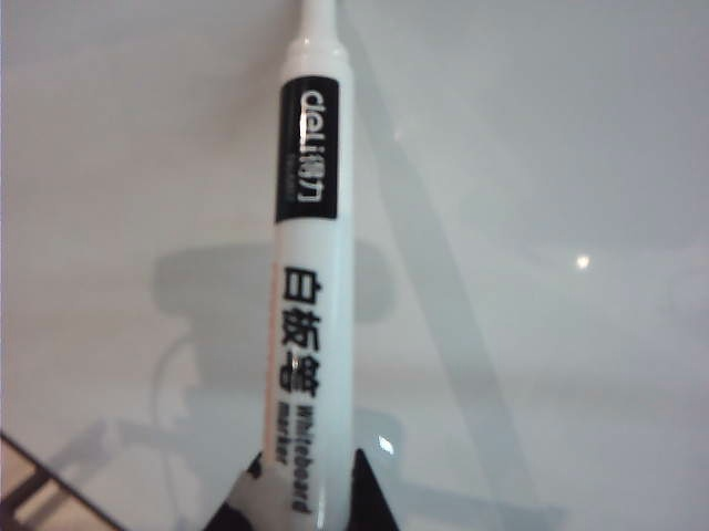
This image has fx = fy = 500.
In this image, is the point at (234, 509) over 0.05 m away from the camera?
yep
In this image, is the point at (343, 475) over 0.06 m away from the camera?
yep
In this image, is the point at (342, 510) over 0.2 m away from the camera?
nope
In this image, is the point at (295, 428) over 0.037 m away from the camera?
yep
In this image, is the point at (352, 502) over 0.17 m away from the camera?
nope
In this image, is the point at (283, 450) over 0.06 m away from the camera?
yep
Find the depth of the point at (316, 439). Tell me briefly.
Estimated at 0.086 m.
